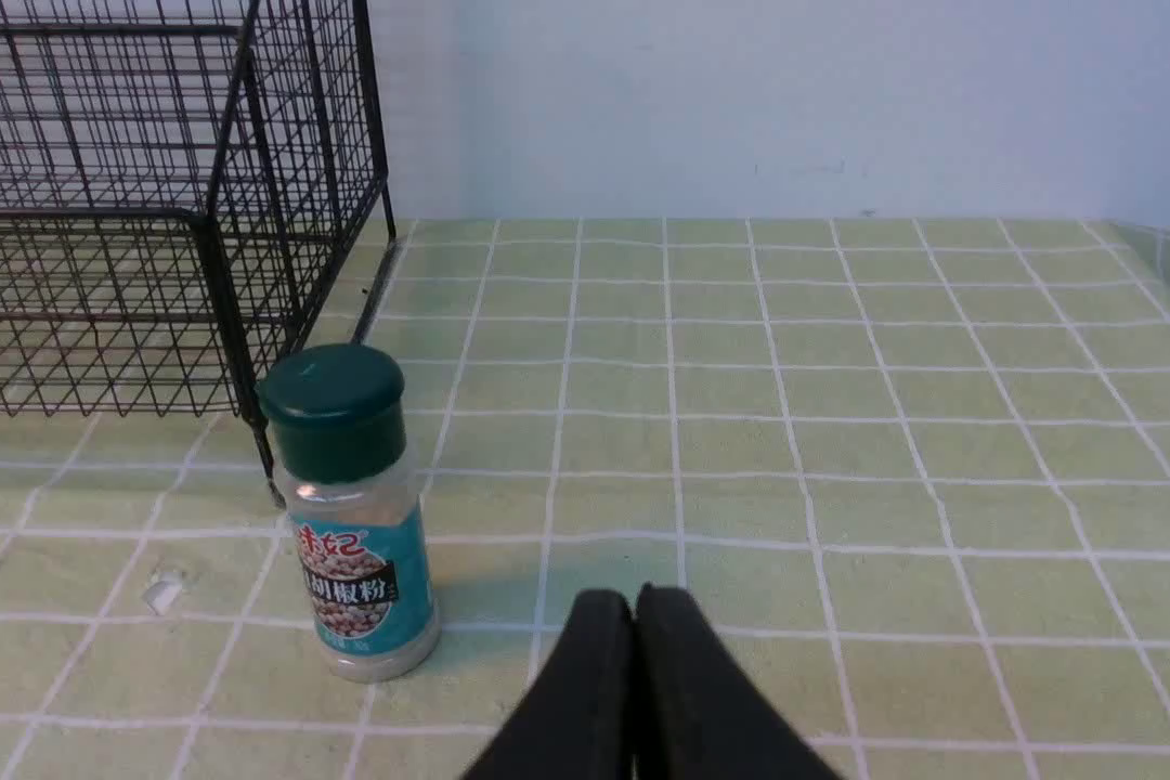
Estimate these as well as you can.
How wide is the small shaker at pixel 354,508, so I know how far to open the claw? 3.5 cm
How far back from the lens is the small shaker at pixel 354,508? 26.4 cm
